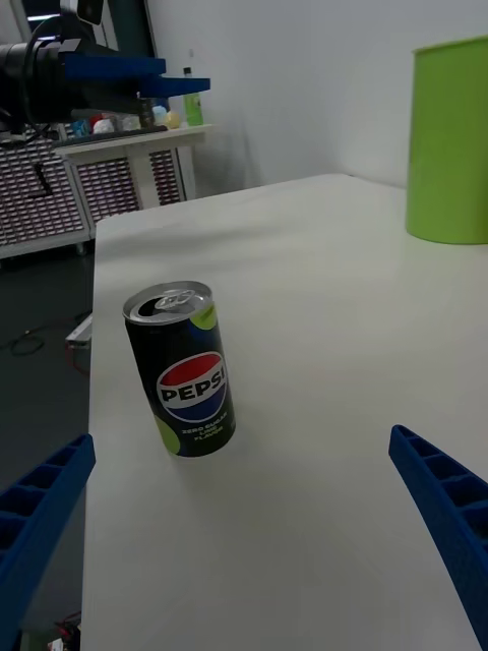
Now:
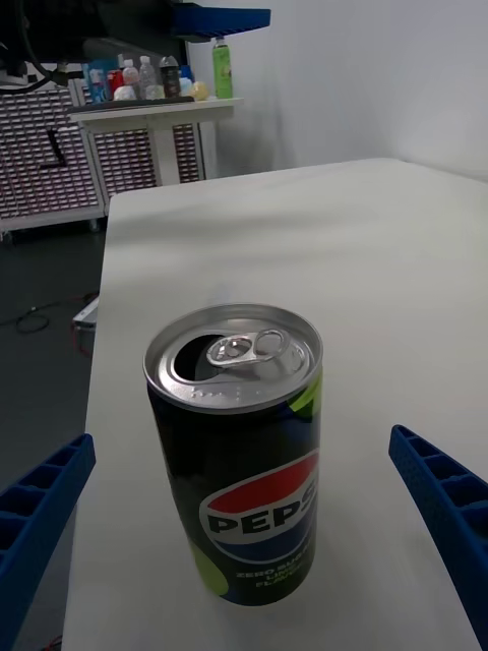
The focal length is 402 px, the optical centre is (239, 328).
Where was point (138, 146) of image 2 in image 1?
[119, 174]
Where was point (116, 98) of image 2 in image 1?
[96, 131]
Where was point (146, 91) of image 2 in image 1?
[123, 122]
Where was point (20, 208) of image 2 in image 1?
[8, 236]
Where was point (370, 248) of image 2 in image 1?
[306, 251]
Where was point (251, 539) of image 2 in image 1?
[186, 404]
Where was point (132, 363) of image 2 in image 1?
[121, 343]
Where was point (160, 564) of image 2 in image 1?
[142, 445]
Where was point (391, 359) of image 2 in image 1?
[304, 326]
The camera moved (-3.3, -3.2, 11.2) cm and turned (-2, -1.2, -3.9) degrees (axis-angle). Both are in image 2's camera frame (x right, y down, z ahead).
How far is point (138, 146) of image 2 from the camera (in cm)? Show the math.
Same point in image 1: (119, 174)
Lens distortion: small
Without the rotation = (119, 174) rotated by (2, 1.2, 3.9) degrees = (138, 151)
Parallax in y = 151 - 146 = 5 px, too small to triangulate
Estimated depth: about 315.0 cm
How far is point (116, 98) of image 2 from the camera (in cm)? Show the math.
Same point in image 1: (96, 131)
Lens distortion: small
Without the rotation = (96, 131) rotated by (2, 1.2, 3.9) degrees = (117, 106)
Parallax in y = 106 - 98 = 8 px, too small to triangulate
Estimated depth: about 150.2 cm
